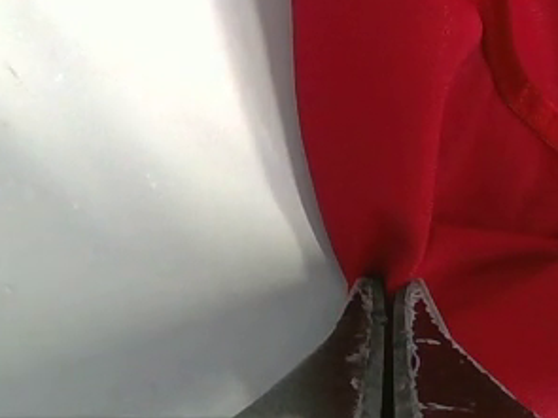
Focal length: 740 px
Q1. I need to know which is nearer the camera, the napkin located at (543,33) or the surface at (252,373).
A1. Between the napkin located at (543,33) and the surface at (252,373), the one that comes first in depth is the surface at (252,373).

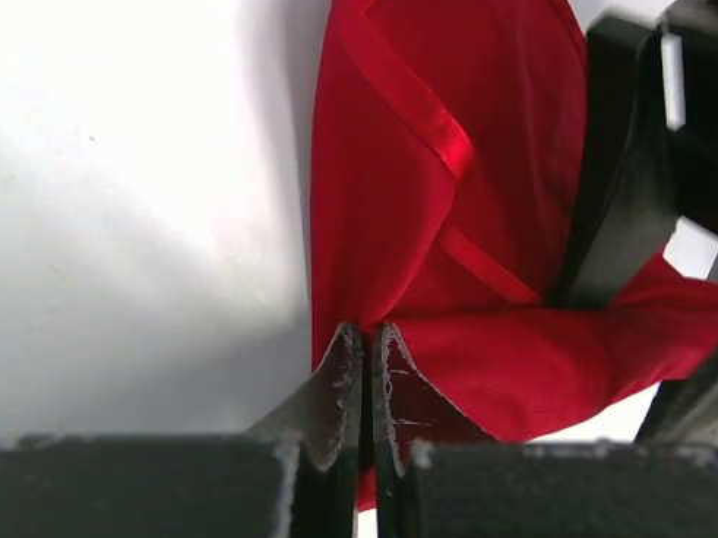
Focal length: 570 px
Q2. I need to know which is nearer the camera, the napkin located at (458,250) or the surface at (301,220).
A2. Between the napkin located at (458,250) and the surface at (301,220), the one that comes first in depth is the surface at (301,220).

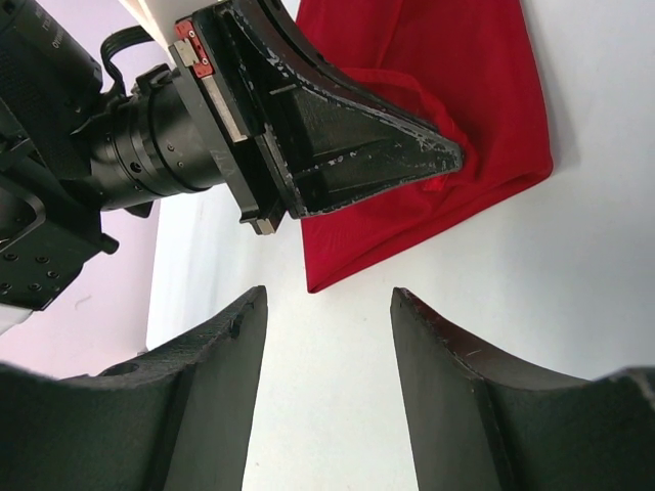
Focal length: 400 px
Q3. I need to know which is nearer the camera, the cloth located at (430,72) or the surface at (199,126).
A3. Between the cloth located at (430,72) and the surface at (199,126), the one that comes first in depth is the surface at (199,126).

